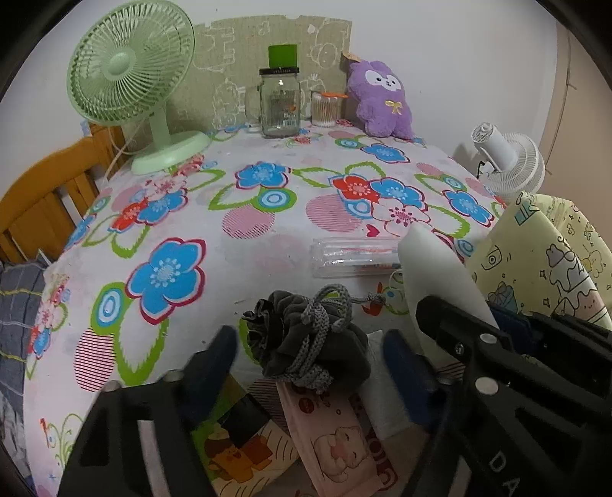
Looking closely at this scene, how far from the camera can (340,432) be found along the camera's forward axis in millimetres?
94

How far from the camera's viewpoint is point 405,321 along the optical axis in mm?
156

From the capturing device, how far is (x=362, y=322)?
0.157 metres

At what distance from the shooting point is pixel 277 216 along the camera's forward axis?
230mm

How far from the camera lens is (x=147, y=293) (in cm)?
16.5

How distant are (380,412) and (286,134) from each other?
1.425 ft

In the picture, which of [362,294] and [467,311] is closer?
[467,311]

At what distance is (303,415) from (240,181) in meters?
0.272

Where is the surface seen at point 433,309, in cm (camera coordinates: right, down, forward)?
(5.8, 1.9, 9.7)

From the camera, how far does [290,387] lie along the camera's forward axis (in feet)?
0.336

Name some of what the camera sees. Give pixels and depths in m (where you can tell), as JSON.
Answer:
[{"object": "green fan", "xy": [130, 77]}, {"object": "pink pack", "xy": [337, 439], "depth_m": 0.090}, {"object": "clear tube", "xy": [352, 255]}, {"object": "grey drawstring pouch", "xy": [310, 340], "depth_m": 0.090}, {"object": "white fan", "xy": [508, 164]}, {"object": "green picture book", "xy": [237, 447], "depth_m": 0.084}]

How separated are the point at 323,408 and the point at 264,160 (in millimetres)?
327

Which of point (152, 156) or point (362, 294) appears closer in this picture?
point (362, 294)

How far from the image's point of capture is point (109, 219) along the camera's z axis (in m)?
0.237

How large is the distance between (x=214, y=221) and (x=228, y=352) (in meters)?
0.170

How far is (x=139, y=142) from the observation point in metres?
0.403

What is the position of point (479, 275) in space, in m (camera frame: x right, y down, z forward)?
(0.136, 0.007, 0.153)

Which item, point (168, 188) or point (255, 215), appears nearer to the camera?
point (255, 215)
